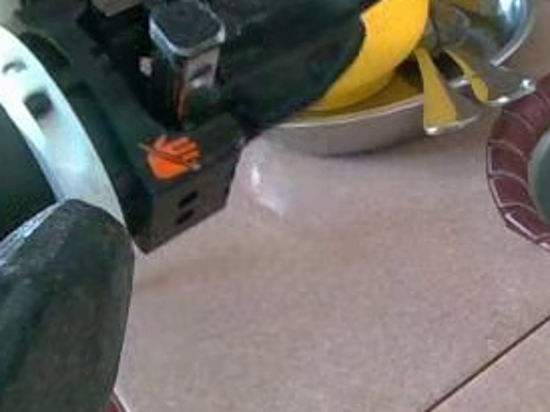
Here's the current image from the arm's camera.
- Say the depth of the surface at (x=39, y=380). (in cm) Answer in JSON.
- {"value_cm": 7.4}
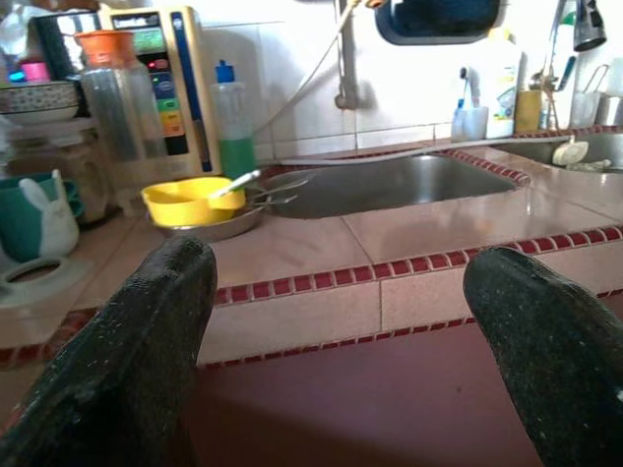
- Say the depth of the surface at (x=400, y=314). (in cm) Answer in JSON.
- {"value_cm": 39.6}
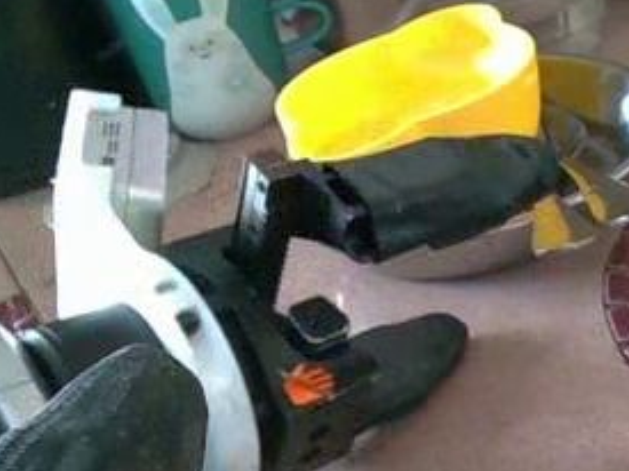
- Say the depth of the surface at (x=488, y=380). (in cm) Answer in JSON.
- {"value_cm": 28.3}
